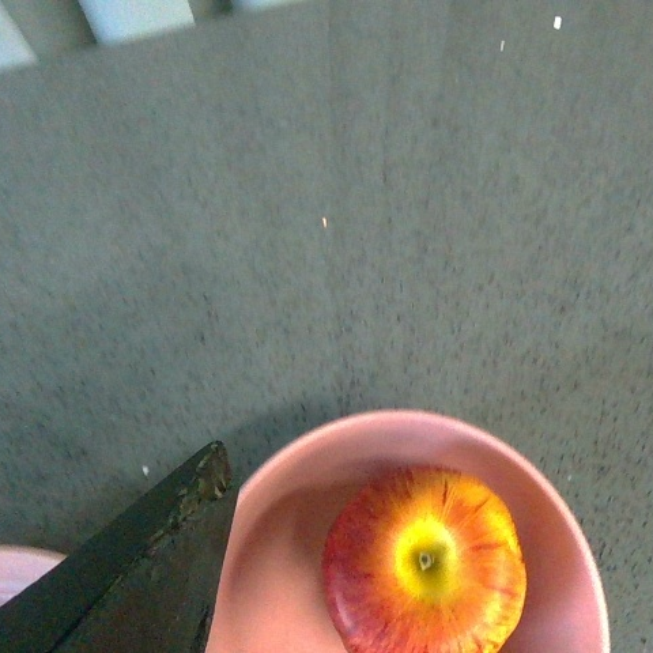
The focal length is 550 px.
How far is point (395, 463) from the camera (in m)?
0.210
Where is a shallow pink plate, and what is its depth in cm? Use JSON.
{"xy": [0, 572], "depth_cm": 19.4}
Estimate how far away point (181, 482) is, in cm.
8.4
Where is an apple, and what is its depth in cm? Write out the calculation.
Position in the image: (423, 567)
Opposite edges: (323, 559), (523, 559)
Size in pixels = 523 - 323 = 200 px
True size: about 6.3 cm
Distance from the camera = focal length * true size / size in pixels = 550 * 6.3 / 200 = 17.3 cm
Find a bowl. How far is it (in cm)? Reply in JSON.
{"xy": [270, 608], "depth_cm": 19.8}
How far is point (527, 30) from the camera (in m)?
0.427
